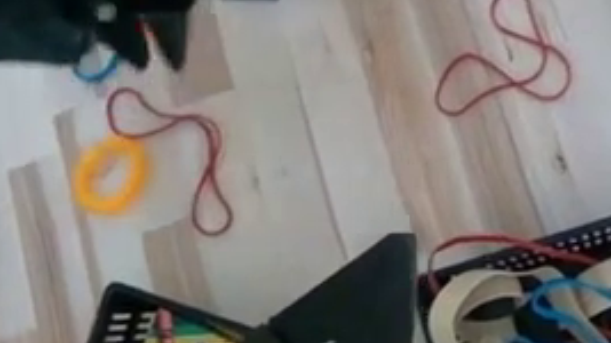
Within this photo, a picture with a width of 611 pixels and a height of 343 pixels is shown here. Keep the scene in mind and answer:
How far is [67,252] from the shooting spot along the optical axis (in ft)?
1.795

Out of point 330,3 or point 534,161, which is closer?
point 534,161

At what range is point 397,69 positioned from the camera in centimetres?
47.8

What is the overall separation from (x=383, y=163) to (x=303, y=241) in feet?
0.235

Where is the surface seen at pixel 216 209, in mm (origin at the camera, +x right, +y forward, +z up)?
(-55, 512, -24)

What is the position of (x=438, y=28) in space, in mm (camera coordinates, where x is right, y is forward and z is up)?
(86, 470, 92)

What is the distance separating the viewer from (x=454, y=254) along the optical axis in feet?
1.485

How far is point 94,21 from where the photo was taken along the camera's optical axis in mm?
304

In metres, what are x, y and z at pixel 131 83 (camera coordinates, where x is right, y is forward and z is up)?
(-0.115, 0.545, 0.061)

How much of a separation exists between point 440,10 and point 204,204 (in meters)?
0.201

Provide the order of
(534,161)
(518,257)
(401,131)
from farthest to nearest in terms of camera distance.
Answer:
1. (401,131)
2. (534,161)
3. (518,257)

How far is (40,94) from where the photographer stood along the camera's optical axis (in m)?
0.569

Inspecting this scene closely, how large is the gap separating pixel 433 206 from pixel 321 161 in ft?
0.262

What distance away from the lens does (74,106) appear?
55.8cm

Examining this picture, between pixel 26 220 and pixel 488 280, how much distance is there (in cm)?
33.2

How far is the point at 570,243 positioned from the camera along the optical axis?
0.382m

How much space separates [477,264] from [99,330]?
0.228 m

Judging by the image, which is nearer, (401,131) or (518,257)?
(518,257)

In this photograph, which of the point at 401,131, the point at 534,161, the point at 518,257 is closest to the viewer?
the point at 518,257

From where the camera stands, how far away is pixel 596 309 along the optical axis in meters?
0.394

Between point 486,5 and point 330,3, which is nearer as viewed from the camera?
point 486,5

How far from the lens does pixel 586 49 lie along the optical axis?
1.425ft

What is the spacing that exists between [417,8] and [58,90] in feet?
0.856
